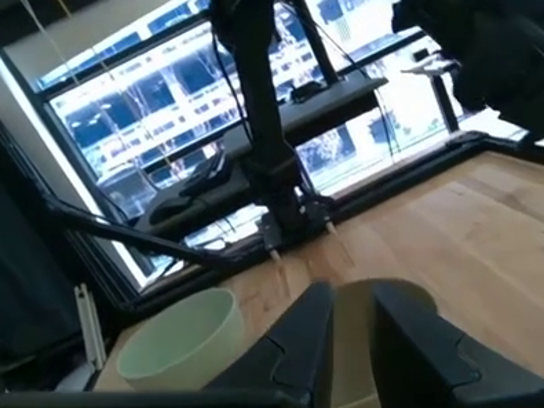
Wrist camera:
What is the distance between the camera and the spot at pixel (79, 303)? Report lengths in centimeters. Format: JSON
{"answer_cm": 79.7}
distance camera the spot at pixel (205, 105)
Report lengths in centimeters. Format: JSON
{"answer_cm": 361.0}
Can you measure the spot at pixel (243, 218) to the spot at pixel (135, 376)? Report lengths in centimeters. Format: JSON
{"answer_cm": 74.4}
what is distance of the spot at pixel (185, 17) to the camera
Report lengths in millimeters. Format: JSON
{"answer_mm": 3504}
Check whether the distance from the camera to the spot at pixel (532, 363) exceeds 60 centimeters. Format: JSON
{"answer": false}
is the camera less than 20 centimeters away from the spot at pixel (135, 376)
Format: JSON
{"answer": false}
